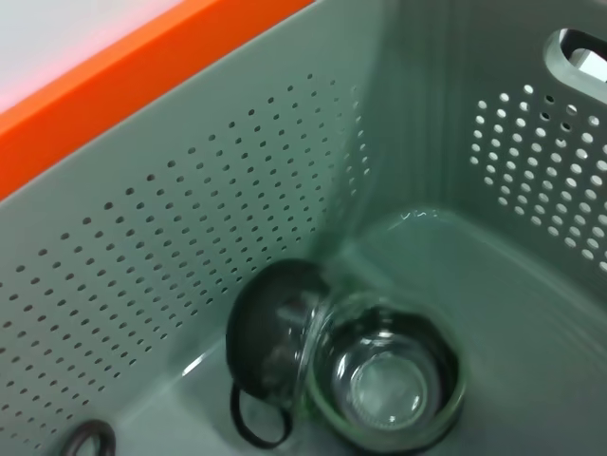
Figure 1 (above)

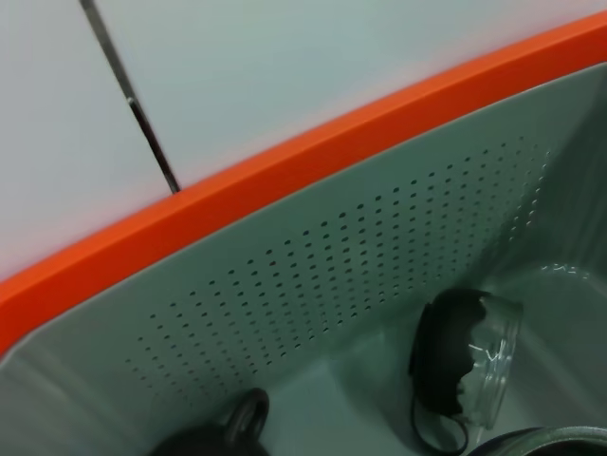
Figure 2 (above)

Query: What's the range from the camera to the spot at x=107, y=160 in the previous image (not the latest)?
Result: The depth is 21.3 cm.
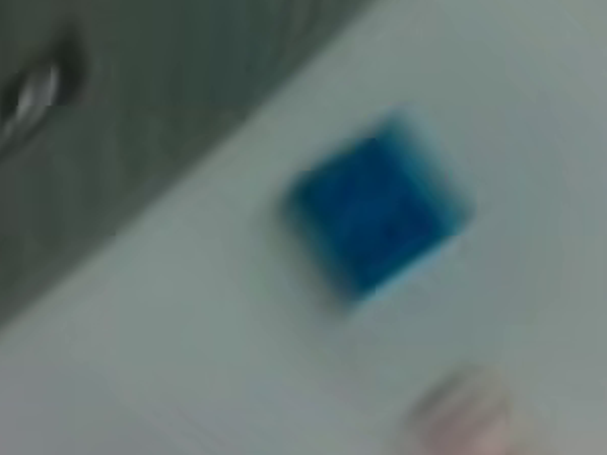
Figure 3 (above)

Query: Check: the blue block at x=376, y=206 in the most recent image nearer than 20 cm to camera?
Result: No
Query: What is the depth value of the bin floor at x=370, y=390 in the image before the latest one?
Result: 36.1 cm from the camera.
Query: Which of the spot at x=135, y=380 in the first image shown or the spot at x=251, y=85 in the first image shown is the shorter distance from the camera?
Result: That's the spot at x=251, y=85 in the first image shown.
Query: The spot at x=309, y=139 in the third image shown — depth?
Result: Roughly 29.8 cm.
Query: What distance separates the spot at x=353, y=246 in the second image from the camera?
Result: Looks like 29.7 cm.
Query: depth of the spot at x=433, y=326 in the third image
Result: Somewhere near 29.1 cm.
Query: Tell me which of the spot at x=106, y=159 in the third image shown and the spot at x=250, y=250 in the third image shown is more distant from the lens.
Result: Looks like the spot at x=250, y=250 in the third image shown.
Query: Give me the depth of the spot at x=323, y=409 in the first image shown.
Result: It's about 27.6 cm away.
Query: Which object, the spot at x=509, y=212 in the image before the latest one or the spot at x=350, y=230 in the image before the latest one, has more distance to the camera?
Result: Looks like the spot at x=509, y=212 in the image before the latest one.
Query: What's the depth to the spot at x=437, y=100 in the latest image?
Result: About 30.5 cm.
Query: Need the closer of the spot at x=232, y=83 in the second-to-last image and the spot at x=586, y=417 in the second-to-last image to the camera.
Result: Pretty sure it's the spot at x=232, y=83 in the second-to-last image.
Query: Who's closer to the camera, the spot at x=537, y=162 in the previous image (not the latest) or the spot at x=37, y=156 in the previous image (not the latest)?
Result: The spot at x=37, y=156 in the previous image (not the latest) sits closer.
